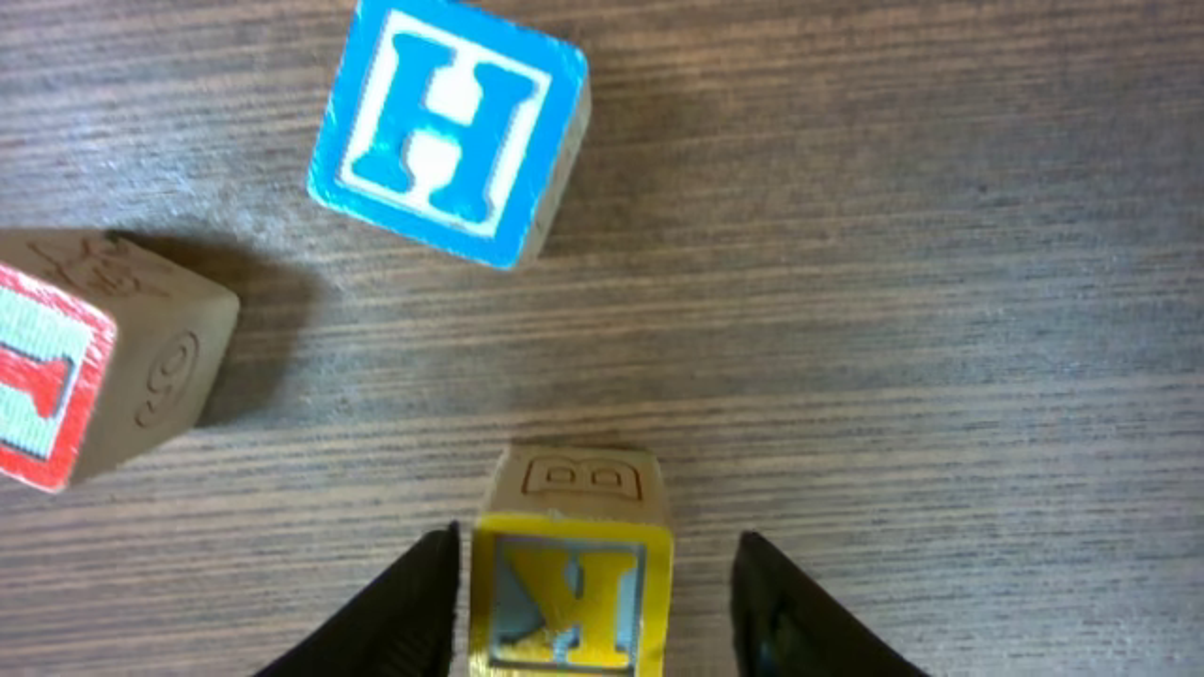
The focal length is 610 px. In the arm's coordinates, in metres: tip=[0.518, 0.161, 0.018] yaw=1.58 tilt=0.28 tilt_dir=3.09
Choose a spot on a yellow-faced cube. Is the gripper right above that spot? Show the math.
Yellow-faced cube: at (563, 563)
Going straight down, the gripper lands at: (594, 560)
Offset right in the image ≈ -0.005 m
Offset up in the image ≈ 0.003 m
Image right, in the arm's axes = (cos(yaw), sin(yaw)) = (cos(1.58), sin(1.58)) = (-0.009, 1.000)
Image up, in the arm's axes = (-sin(yaw), cos(yaw)) = (-1.000, -0.009)
Move = offset right * image right + offset up * image up = -0.005 * (-0.009, 1.000) + 0.003 * (-1.000, -0.009) = (-0.003, -0.005) m
Target = tip + move = (0.518, 0.161) + (-0.003, -0.005) = (0.515, 0.156) m
Distance to move = sqrt((-0.003)^2 + (-0.005)^2) = 0.006 m
Lined up (within 0.02 m)? 0.006 < 0.02, so yes
